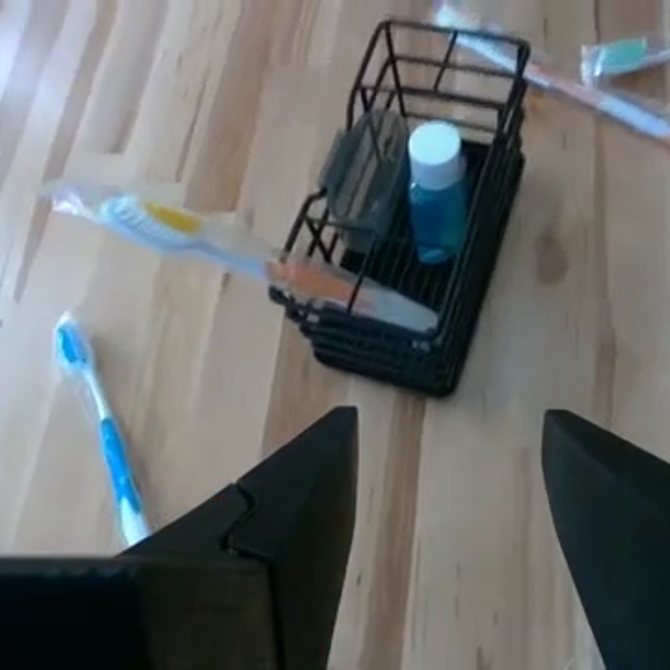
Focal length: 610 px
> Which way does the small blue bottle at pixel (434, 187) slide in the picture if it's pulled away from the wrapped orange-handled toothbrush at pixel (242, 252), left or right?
right
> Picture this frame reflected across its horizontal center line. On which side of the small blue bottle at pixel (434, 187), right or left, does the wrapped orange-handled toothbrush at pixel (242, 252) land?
left
